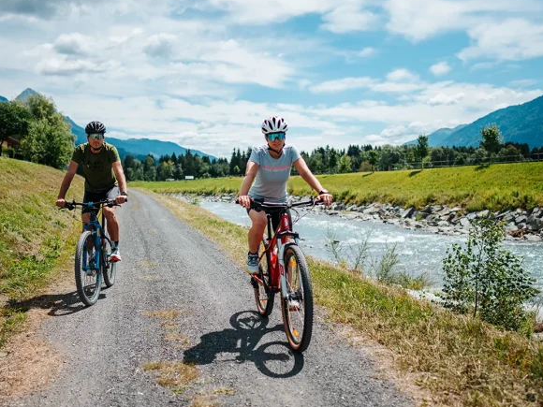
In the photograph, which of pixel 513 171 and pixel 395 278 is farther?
pixel 513 171

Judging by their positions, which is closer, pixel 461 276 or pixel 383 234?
pixel 461 276

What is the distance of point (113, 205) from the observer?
8.08m

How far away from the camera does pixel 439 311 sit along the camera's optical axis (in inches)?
252

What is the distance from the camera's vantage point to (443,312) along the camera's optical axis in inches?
248

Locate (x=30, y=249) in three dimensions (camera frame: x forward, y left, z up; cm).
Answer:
(1128, 655, -123)

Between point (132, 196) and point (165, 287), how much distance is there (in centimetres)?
4707

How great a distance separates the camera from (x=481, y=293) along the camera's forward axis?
7.55 meters

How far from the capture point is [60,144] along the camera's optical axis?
6134 cm

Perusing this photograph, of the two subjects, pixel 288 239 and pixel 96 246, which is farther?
pixel 96 246

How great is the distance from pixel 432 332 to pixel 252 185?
326cm

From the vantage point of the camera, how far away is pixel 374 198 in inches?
1683

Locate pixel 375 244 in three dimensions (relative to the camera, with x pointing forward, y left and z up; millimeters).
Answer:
(20964, -5522, -2152)

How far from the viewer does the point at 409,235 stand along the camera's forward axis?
24717 mm

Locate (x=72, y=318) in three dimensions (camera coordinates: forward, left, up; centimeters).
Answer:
(683, 325, -188)

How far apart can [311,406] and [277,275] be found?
7.73ft

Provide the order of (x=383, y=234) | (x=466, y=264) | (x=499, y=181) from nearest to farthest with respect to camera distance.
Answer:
(x=466, y=264) < (x=383, y=234) < (x=499, y=181)

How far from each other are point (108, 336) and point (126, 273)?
4.38 metres

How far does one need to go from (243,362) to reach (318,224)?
2765cm

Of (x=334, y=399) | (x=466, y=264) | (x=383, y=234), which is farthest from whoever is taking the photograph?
(x=383, y=234)

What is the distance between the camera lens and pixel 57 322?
6.63 meters

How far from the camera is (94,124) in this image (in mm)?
8001

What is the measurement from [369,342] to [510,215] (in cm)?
2562
